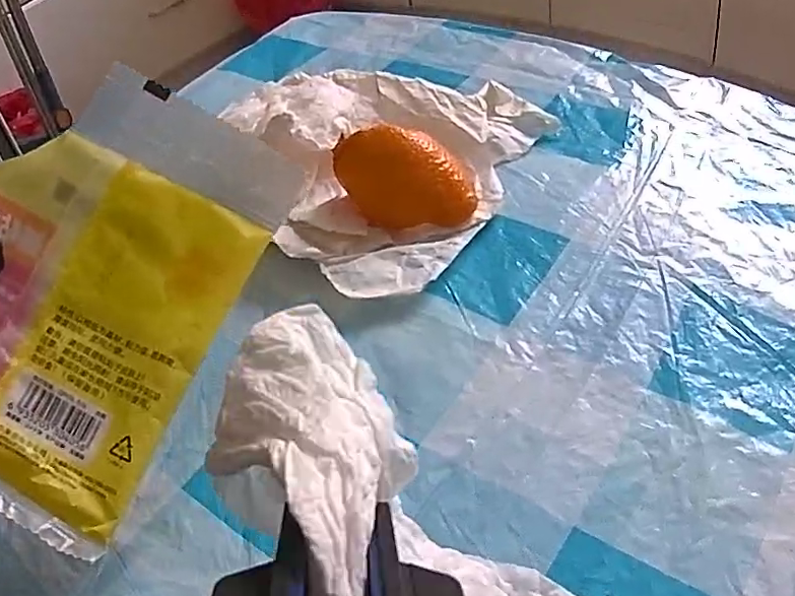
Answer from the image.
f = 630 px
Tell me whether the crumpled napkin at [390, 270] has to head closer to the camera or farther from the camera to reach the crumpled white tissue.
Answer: closer
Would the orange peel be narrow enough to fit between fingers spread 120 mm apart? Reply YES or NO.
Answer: YES
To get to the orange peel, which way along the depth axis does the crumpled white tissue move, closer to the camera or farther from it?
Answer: farther
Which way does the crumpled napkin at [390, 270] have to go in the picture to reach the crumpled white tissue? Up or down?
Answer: down
